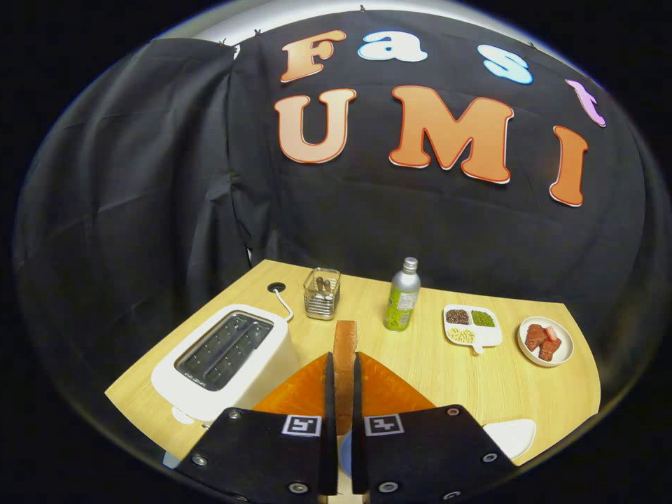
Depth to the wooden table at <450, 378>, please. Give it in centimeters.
33.9 centimeters.
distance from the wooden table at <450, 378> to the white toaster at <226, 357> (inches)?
15.6 inches.
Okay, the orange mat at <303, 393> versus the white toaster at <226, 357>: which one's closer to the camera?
The orange mat.
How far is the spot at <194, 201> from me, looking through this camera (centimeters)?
75.2 centimeters.
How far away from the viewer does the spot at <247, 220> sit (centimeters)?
97.7 centimeters.
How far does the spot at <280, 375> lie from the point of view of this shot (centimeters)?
25.8 centimeters.
